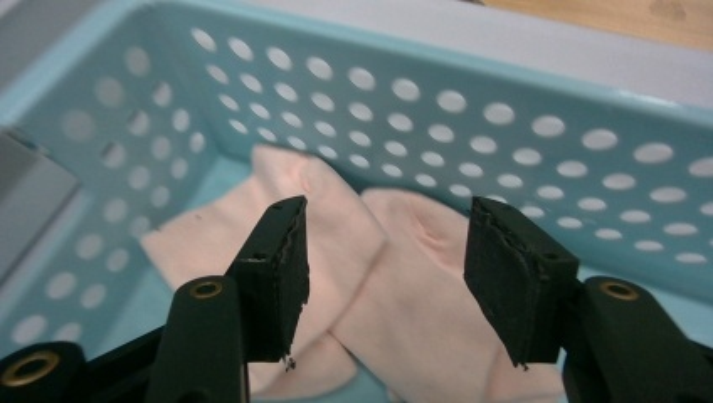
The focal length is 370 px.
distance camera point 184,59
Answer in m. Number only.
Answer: 0.138
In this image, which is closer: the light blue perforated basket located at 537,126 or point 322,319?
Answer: light blue perforated basket located at 537,126
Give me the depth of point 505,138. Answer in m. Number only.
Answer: 0.120
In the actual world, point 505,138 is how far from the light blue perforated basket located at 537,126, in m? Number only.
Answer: 0.011
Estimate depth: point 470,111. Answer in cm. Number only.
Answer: 11.6
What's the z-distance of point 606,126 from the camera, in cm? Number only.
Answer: 10.4
